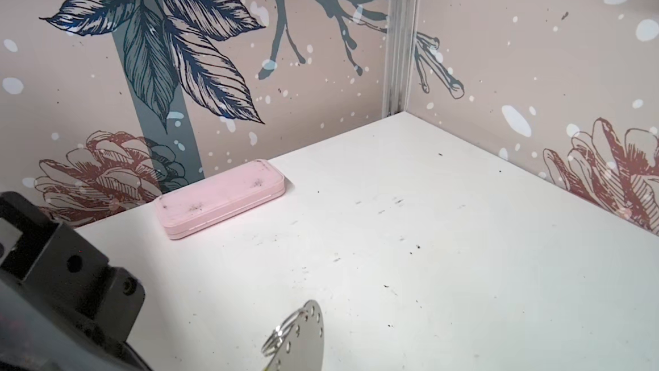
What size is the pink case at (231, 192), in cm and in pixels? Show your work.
Actual span ≈ 20.2 cm
Edges: (160, 221), (280, 173)
Span in pixels = √((280 − 160)² + (221 − 173)²) = 129 px
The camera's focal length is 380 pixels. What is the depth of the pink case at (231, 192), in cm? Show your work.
Distance = focal length × actual span ÷ span in pixels = 380 × 20.2 ÷ 129 = 59.5 cm
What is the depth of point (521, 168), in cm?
66.7
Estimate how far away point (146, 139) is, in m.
0.674
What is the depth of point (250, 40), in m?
0.677
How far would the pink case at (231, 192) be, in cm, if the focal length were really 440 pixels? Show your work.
Distance = focal length × actual span ÷ span in pixels = 440 × 20.2 ÷ 129 = 68.9 cm
